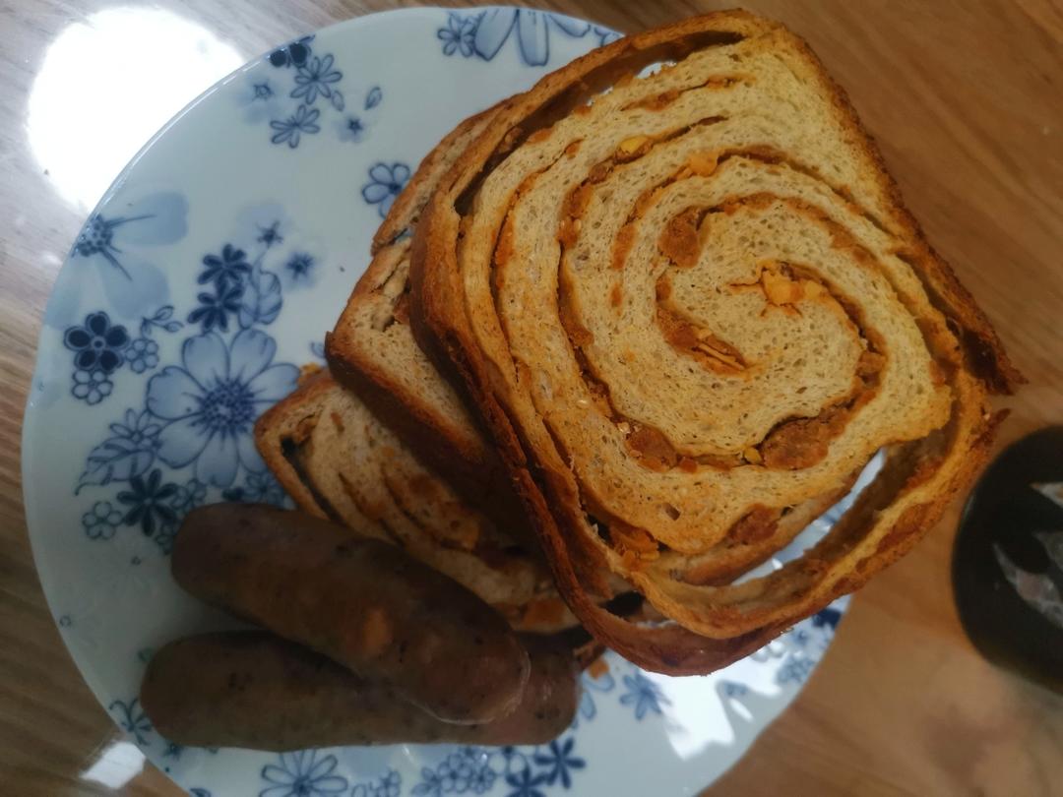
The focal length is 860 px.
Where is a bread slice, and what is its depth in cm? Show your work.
Position in the image: (702, 331)
Endpoints: (585, 60), (819, 607)
Size in the image = sqrt((819 - 585)^2 + (607 - 60)^2) = 595 px
Actual size: about 14.1 cm
Depth = focal length * actual size / size in the image = 860 * 14.1 / 595 = 20.4 cm
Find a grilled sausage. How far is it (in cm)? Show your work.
Position in the image: (326, 699)
Endpoints: (141, 692), (574, 707)
Size in the image = sqrt((574 - 141)^2 + (707 - 692)^2) = 433 px
Actual size: about 10.5 cm
Depth = focal length * actual size / size in the image = 860 * 10.5 / 433 = 20.9 cm
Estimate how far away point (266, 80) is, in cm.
22.4
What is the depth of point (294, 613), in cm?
19.8
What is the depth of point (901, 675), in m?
0.273
